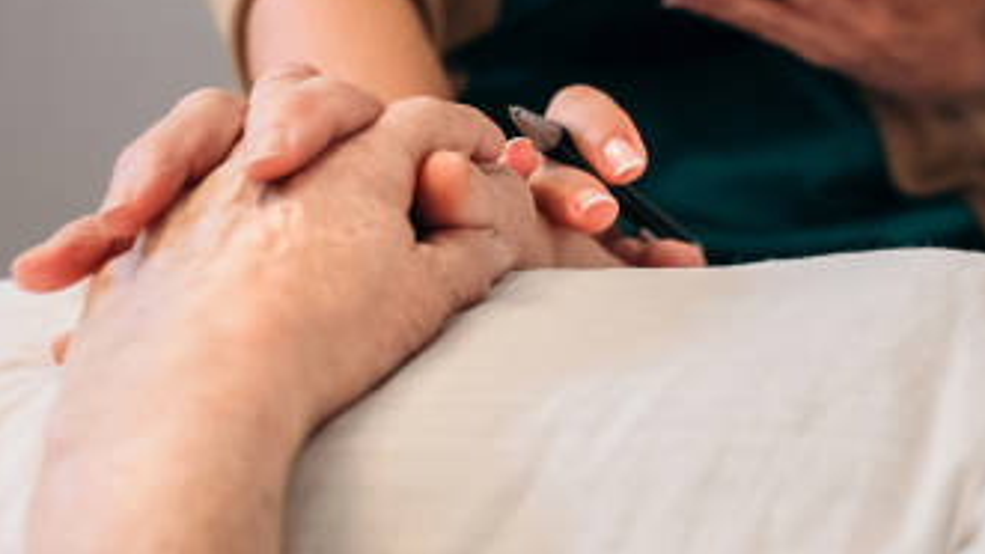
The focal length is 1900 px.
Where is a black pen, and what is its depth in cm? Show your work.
Position in the image: (569, 156)
Edges: (510, 108), (697, 242)
Size in pixels = √((697 - 510)² + (242 - 108)²) = 230 px
True size ≈ 7.5 cm
Distance = focal length × true size / size in pixels = 1900 × 7.5 / 230 = 62.0 cm
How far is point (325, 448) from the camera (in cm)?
43.8
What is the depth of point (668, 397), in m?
0.432
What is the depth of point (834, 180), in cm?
90.0
